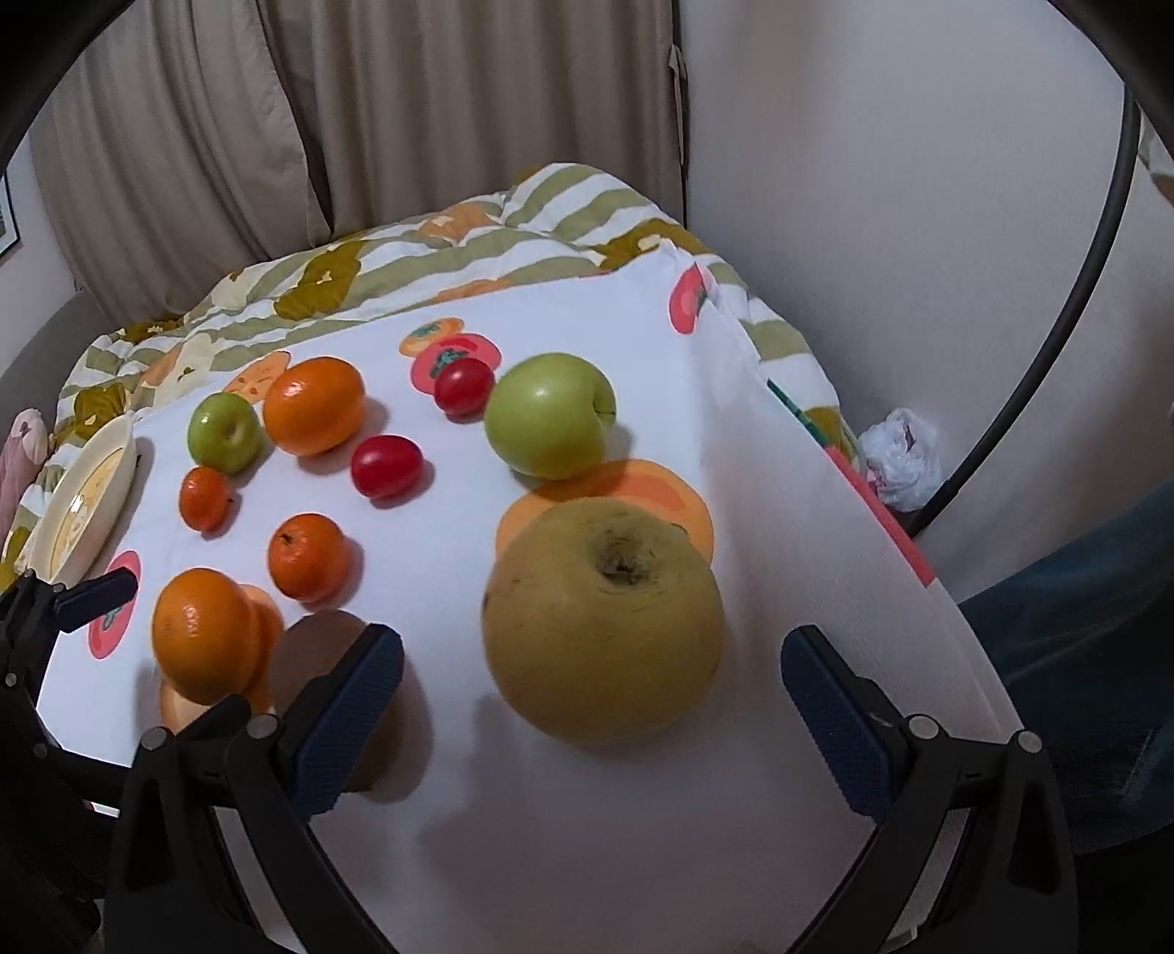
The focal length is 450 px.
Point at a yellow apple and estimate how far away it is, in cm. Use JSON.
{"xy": [606, 617], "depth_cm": 10.0}
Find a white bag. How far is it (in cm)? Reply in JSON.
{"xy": [899, 459], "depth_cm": 52.6}
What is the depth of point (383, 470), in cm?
18.9
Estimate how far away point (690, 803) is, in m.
0.12
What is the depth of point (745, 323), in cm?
51.0
